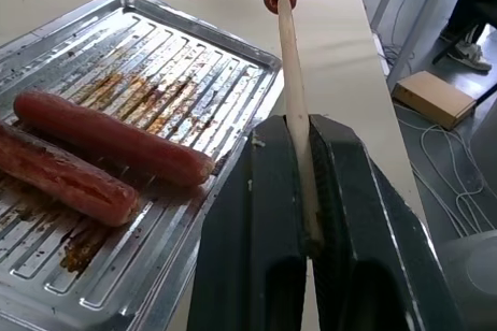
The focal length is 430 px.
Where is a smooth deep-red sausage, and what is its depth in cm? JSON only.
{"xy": [80, 185], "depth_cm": 16.3}
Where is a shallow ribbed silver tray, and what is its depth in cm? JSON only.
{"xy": [32, 278], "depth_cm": 13.9}
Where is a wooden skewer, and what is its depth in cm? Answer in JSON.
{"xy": [295, 102], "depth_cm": 10.3}
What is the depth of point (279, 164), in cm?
7.2
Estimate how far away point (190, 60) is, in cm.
28.0
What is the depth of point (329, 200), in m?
0.07
